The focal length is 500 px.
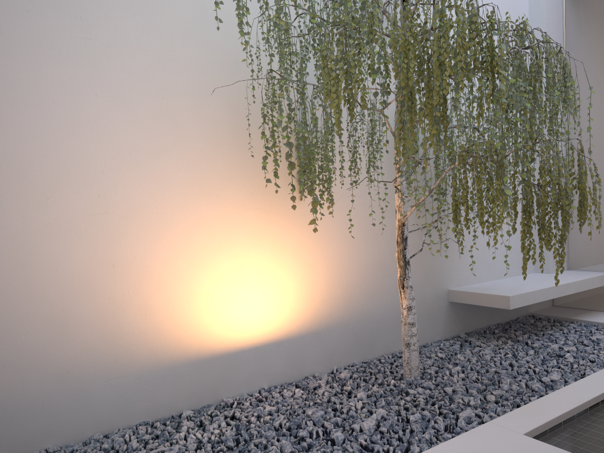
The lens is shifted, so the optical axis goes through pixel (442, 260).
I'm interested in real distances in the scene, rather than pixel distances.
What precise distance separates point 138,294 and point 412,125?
175 cm

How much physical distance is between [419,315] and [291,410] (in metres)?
1.44

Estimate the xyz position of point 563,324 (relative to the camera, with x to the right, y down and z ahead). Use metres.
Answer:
(1.11, 0.58, 4.49)

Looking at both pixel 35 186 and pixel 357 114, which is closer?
pixel 35 186

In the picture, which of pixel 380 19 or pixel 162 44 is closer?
pixel 380 19

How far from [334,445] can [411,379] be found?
2.91 feet

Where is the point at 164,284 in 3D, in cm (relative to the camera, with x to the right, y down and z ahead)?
(-155, 14, 278)

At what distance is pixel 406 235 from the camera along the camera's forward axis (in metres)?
3.20

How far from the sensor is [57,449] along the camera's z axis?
244cm

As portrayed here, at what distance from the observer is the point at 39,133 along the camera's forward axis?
239 centimetres

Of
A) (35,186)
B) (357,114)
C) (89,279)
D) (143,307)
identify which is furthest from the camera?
(357,114)

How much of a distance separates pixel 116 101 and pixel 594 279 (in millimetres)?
3734

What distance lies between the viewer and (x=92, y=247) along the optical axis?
2.55 m

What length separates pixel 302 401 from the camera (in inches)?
116

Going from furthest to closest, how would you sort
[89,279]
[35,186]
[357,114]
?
[357,114] > [89,279] > [35,186]

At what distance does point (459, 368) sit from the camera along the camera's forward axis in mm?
3322

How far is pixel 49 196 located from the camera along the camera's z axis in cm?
243

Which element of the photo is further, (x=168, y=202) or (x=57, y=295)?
(x=168, y=202)

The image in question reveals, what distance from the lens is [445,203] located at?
4.14 meters

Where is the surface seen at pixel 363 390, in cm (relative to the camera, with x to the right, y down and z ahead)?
(-46, 80, 303)

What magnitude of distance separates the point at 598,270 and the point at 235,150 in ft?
11.0

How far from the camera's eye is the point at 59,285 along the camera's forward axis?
97.3 inches

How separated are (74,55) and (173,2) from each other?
23.7 inches
